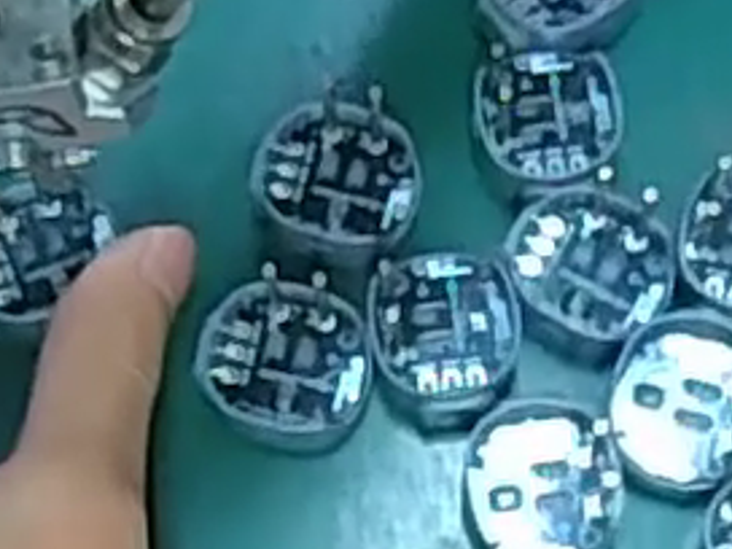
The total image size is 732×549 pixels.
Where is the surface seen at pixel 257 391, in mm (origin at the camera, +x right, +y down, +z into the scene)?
(-18, 19, 285)

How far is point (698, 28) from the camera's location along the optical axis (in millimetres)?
315

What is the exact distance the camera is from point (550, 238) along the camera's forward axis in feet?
0.958

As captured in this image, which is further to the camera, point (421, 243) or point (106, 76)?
point (421, 243)

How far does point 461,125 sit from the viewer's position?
301mm

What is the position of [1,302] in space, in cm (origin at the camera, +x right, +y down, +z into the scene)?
(-6.2, 0.5, 29.2)

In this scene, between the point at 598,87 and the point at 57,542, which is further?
the point at 598,87

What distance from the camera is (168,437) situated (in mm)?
284

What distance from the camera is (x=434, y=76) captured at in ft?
0.996

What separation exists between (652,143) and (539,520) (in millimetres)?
73

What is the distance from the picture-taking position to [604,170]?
29.8 cm

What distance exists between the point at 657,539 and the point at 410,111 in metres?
0.085

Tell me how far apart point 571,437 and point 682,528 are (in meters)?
0.023

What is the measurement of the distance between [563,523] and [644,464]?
1.6 centimetres

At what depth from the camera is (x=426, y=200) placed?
296 millimetres

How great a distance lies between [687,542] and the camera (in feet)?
0.898

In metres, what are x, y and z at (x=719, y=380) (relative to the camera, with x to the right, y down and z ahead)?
(0.058, 0.017, 0.281)

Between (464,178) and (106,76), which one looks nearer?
(106,76)

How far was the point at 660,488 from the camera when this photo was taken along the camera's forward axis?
277 mm

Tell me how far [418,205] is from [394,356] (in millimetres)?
27
